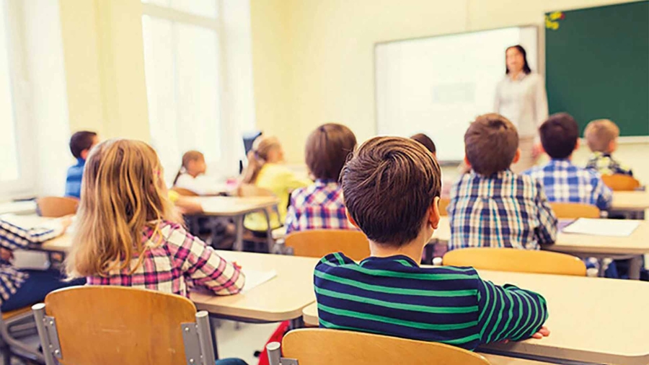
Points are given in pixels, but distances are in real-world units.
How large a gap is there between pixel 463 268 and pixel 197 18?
5.17 meters

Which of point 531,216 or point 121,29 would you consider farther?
point 121,29

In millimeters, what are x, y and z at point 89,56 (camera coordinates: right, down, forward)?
(-1724, -924, 4156)

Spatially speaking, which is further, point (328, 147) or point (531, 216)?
point (328, 147)

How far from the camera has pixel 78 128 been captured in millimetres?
4094

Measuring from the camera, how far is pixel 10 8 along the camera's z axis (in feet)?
13.2

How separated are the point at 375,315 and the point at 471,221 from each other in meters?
1.15

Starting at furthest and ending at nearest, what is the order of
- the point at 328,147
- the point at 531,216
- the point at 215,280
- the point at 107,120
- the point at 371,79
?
the point at 371,79
the point at 107,120
the point at 328,147
the point at 531,216
the point at 215,280

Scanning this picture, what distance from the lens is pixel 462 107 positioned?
5.66m

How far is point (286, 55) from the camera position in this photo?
650 cm

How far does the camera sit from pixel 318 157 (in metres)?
2.47

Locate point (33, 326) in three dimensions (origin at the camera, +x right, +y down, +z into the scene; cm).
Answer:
(-164, 81, 318)

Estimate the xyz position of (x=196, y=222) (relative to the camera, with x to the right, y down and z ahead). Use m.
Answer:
(-0.88, 0.27, 3.88)

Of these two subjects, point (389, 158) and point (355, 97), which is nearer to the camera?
point (389, 158)

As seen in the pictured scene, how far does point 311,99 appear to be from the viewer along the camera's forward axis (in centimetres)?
648

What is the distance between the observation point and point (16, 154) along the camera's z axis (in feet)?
13.6

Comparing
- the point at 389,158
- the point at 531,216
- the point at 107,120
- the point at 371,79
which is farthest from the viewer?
the point at 371,79

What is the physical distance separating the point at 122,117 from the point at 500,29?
11.4 feet

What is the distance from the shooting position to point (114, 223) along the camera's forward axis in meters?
1.57

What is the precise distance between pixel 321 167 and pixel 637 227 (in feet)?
4.41

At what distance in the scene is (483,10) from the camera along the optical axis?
5383 millimetres

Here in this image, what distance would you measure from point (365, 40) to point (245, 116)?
5.00 ft

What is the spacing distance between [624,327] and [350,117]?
204 inches
